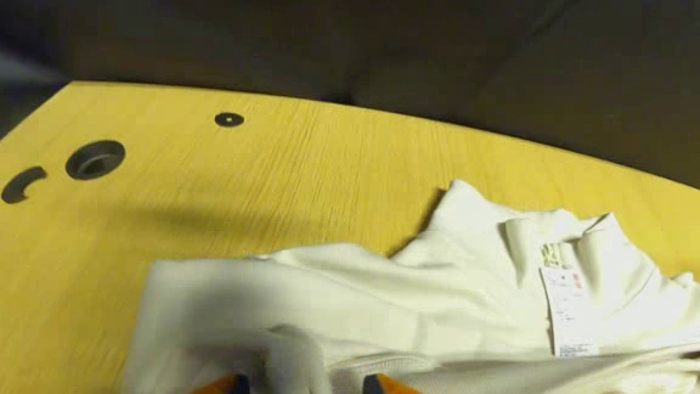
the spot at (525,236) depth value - 25.3 cm
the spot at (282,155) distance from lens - 31.1 cm
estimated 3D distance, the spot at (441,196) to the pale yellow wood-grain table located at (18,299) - 31.5 cm
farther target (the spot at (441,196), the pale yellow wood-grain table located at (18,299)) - the spot at (441,196)
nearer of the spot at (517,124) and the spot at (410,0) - the spot at (410,0)
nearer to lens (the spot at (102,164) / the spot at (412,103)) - the spot at (102,164)
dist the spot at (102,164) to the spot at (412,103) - 28.7 cm
